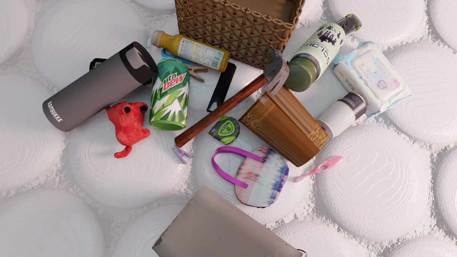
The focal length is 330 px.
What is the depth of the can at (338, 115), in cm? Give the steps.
Edge pixels: (323, 129), (362, 96)
Actual size ~ 11.9 cm
Apparent size = sqrt((362 - 323)**2 + (129 - 96)**2) = 51 px
Depth = focal length * actual size / apparent size = 330 * 11.9 / 51 = 77.0 cm
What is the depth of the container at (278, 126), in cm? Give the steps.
Edge pixels: (257, 99), (316, 154)
Actual size ~ 18.0 cm
Apparent size = sqrt((316 - 257)**2 + (154 - 99)**2) = 81 px
Depth = focal length * actual size / apparent size = 330 * 18.0 / 81 = 73.3 cm
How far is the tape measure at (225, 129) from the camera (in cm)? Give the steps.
Edge pixels: (235, 118), (217, 140)
Actual size ~ 6.5 cm
Apparent size = sqrt((235 - 217)**2 + (140 - 118)**2) = 28 px
Depth = focal length * actual size / apparent size = 330 * 6.5 / 28 = 76.6 cm
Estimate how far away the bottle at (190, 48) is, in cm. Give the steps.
Edge pixels: (151, 36), (228, 62)
Actual size ~ 19.3 cm
Apparent size = sqrt((228 - 151)**2 + (62 - 36)**2) = 81 px
Depth = focal length * actual size / apparent size = 330 * 19.3 / 81 = 78.6 cm
